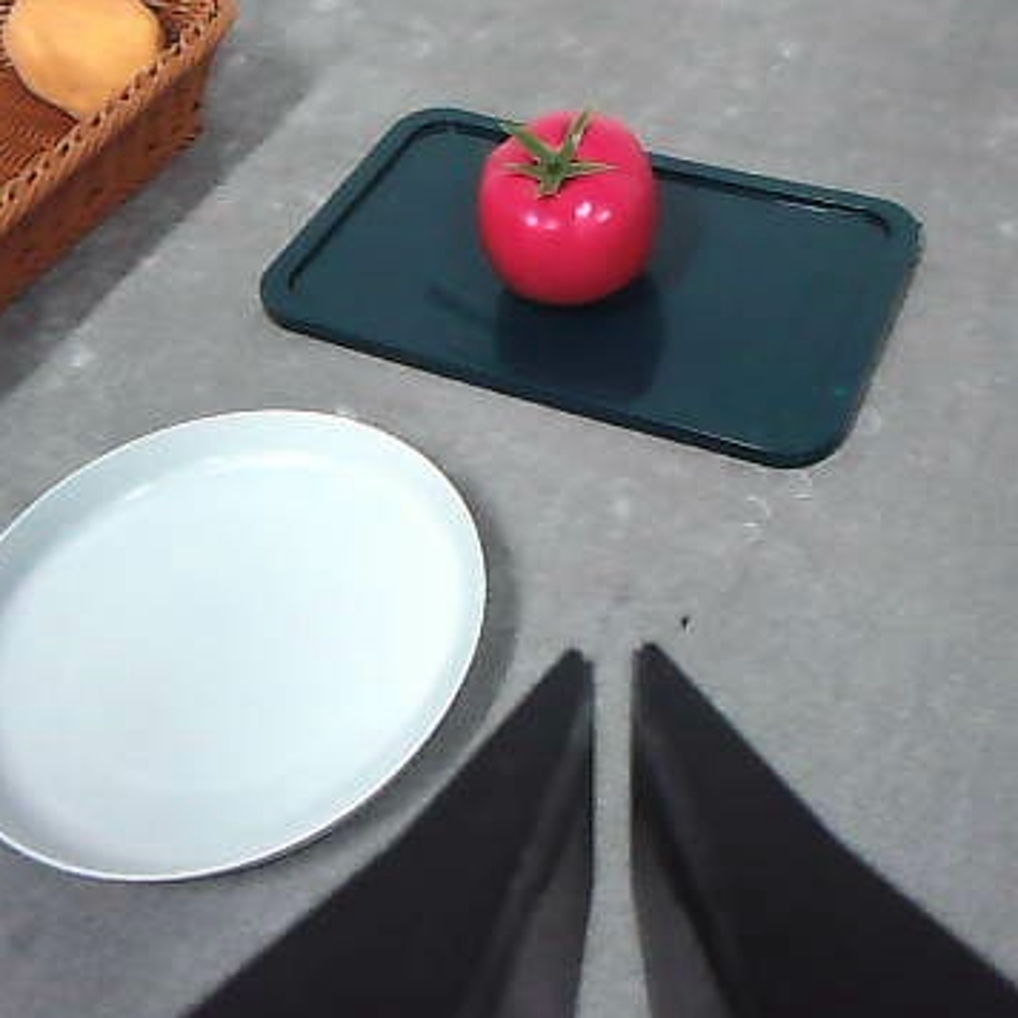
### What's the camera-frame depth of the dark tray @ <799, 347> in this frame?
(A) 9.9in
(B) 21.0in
(B)

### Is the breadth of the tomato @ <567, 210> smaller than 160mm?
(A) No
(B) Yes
(B)

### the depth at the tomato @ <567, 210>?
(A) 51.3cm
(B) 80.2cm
(A)

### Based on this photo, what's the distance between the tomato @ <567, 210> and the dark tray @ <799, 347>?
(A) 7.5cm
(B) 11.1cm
(B)

